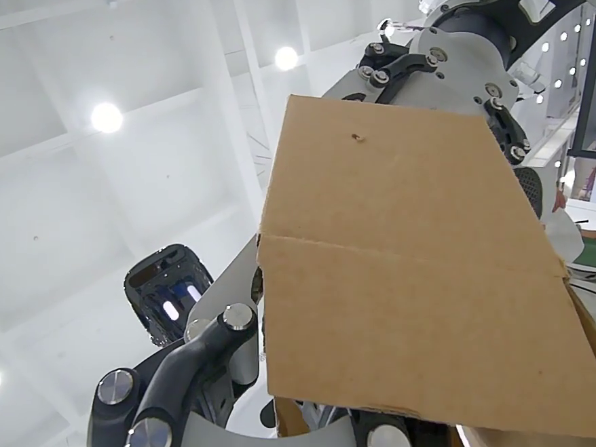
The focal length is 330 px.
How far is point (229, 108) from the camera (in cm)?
389.7
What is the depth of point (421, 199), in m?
0.090
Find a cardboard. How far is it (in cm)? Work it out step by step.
Pixel: (415, 277)
Edge pixels: (259, 248), (564, 279)
Span in the image = sqrt((564 - 259)^2 + (279 - 248)^2) = 307 px
Real span ≈ 7.3 cm
Depth = focal length * real span / span in the image = 330 * 7.3 / 307 = 7.8 cm
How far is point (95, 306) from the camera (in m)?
4.128
